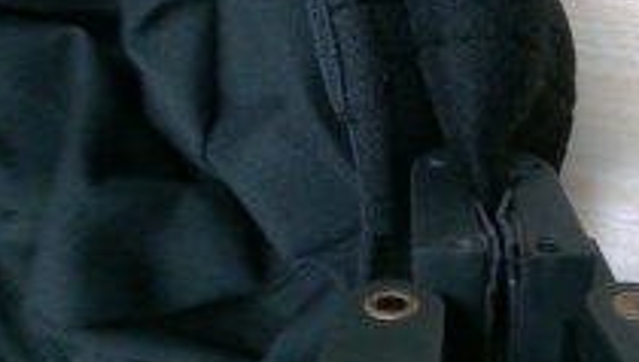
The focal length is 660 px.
<question>Checking: how far is the spot at pixel (576,284) from my camera right now?</question>
<answer>74 mm</answer>
<question>Checking: how far is the spot at pixel (527,327) from my camera right now?</question>
<answer>77 mm</answer>
<question>Checking: how far is the spot at pixel (387,348) from my camera right now?</question>
<answer>66 mm</answer>
<question>Checking: how far is the spot at pixel (597,323) from my camera right now?</question>
<answer>66 mm</answer>
<question>Checking: how far is the spot at pixel (534,202) from my camera right now?</question>
<answer>86 mm</answer>
<question>Checking: how far is the spot at pixel (628,263) from my camera right now?</question>
<answer>161 mm</answer>
<question>Is the spot at pixel (604,1) more distant from the camera than 340 mm? (Y/N)</question>
<answer>N</answer>
<question>In the actual world, the spot at pixel (597,323) is how far from the spot at pixel (628,263)?</question>
<answer>108 mm</answer>
